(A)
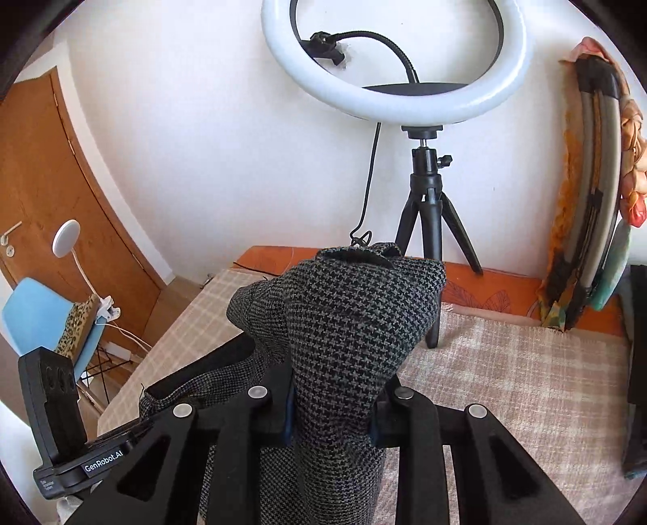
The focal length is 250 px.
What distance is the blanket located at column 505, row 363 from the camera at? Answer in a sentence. The blanket located at column 505, row 363 sits about 19.4 centimeters away.
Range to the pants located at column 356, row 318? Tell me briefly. Somewhere near 8.3 centimeters.
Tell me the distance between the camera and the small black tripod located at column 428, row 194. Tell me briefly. 21.6 centimeters, roughly.
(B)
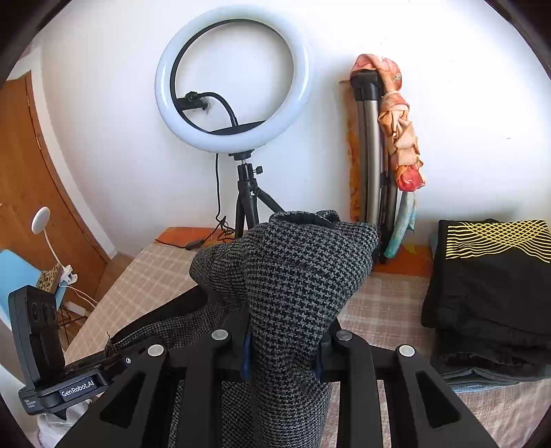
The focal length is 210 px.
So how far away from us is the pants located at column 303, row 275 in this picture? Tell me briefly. 8.2 centimeters.
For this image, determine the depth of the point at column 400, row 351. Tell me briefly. About 6.3 centimeters.
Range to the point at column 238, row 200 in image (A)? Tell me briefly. Around 51.2 centimeters.
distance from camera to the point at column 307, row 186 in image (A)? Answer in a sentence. I'd say 38.8 centimeters.
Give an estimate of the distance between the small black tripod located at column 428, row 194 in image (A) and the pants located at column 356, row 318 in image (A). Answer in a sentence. It's about 18.5 centimeters.
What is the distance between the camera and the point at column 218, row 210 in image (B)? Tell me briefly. Maybe 50.5 centimeters.
